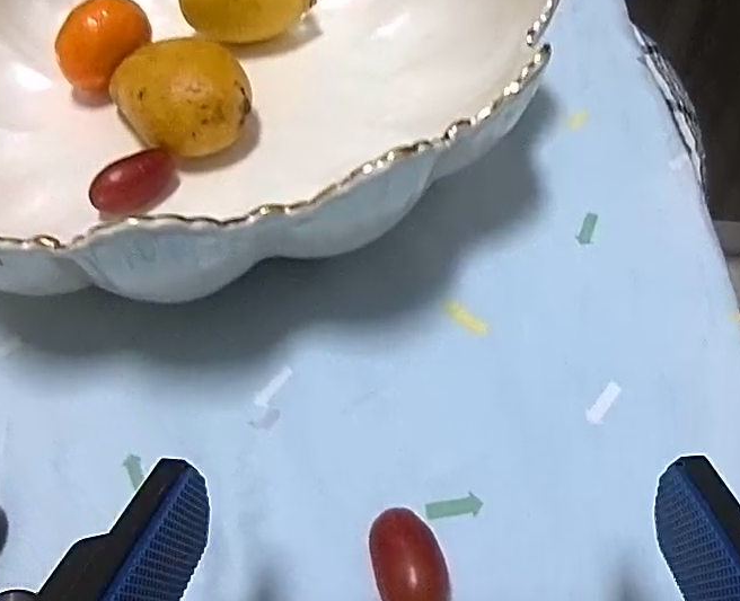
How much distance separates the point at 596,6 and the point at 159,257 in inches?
10.84

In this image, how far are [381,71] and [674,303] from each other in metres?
0.164

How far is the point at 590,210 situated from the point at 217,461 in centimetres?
15.5

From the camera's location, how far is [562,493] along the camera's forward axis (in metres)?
0.178

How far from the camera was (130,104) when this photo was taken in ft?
0.820

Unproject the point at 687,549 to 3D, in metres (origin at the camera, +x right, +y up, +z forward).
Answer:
(0.049, -0.040, 0.097)

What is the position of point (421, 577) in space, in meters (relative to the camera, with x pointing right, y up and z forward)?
(0.011, -0.066, 0.156)

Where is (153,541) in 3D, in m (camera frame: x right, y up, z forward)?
(-0.032, -0.035, 0.094)

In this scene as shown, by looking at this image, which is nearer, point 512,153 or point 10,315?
point 10,315

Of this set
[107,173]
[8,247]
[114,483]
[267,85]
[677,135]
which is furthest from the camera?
[267,85]

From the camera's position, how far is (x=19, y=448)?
0.194 meters

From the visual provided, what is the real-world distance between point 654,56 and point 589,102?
0.077 meters

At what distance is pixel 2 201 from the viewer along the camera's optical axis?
9.85 inches

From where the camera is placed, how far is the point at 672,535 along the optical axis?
104 mm

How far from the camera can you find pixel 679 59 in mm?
619

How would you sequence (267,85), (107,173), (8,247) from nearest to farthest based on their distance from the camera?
(8,247) < (107,173) < (267,85)

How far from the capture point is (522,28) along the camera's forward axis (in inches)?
9.19

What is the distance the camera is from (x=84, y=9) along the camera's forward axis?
269 millimetres

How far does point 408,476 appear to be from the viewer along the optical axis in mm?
185

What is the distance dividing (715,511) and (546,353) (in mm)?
118

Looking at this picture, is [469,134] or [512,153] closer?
[469,134]

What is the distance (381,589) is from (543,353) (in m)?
0.087

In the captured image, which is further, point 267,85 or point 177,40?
point 267,85
